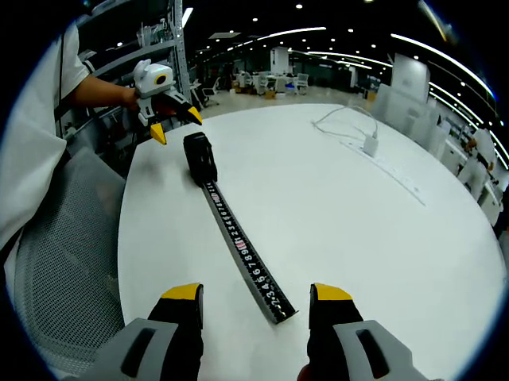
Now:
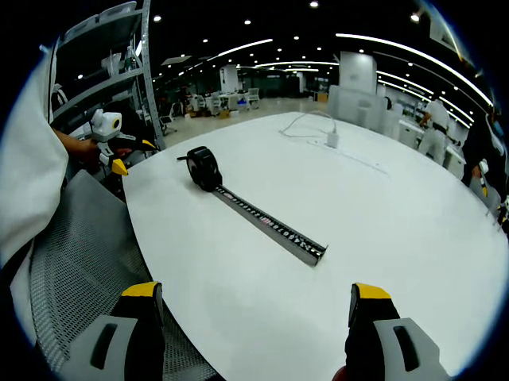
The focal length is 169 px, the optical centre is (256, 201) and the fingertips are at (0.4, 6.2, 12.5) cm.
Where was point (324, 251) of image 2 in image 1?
[293, 313]
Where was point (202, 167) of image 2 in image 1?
[194, 157]
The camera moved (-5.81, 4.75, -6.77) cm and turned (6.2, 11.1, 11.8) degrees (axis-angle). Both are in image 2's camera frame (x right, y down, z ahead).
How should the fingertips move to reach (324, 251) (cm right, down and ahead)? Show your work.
Same point in image 1: (293, 313)
Lens distortion: too large to triangulate
Depth ≈ 20.4 cm
Right of the camera ≈ 8.9 cm
Down from the camera ≈ 6.7 cm
Offset = (right, down, depth) - fingertips = (8.9, 6.7, 20.4) - (0.4, 6.2, 12.5) = (8.5, 0.5, 7.9) cm
Would closing now pinch that exact spot? no
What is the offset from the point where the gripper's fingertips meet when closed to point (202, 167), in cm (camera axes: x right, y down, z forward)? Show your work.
Same point in image 1: (194, 157)
Lens distortion: small
With the camera's turn undone = (194, 157) rotated by (-6.2, -11.1, -11.8) degrees = (149, 191)
Disparity in x = 149 - 202 = -53 px
Pixels from centre = 149 - 256 = -107 px
Depth = (focal length × move right - pixels from centre × move ahead) / disparity = (169 × (-5.81) - (-107) × (-6.77)) / (-53) = (-981.89 - 724.39) / (-53) = -1706.28 / (-53) = 32.2 cm
Right of the camera ≈ -11.0 cm
Down from the camera ≈ -7.0 cm
Offset = (right, down, depth) - fingertips = (-11.0, -7.0, 32.2) - (0.4, 6.2, 12.5) = (-11.4, -13.2, 19.7) cm
Would closing now pinch that exact spot? no
